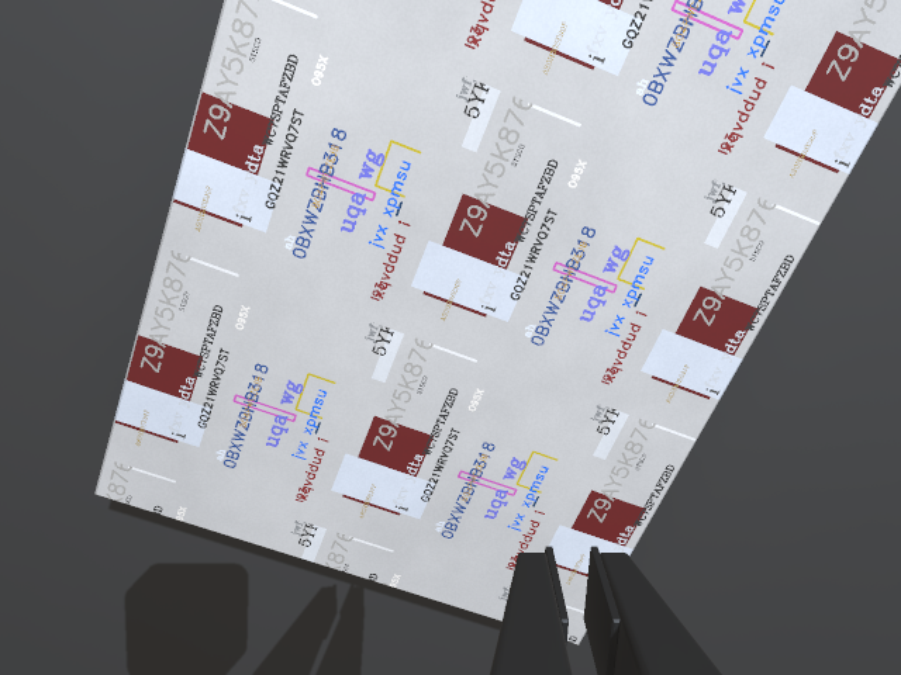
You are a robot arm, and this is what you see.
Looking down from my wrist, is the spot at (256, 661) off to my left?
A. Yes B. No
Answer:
A
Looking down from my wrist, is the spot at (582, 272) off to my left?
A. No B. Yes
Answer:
A
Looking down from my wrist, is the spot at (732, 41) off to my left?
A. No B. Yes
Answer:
A
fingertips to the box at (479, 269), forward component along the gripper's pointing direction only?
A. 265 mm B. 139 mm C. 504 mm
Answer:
B
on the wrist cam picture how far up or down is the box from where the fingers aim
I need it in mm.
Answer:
up: 5 mm
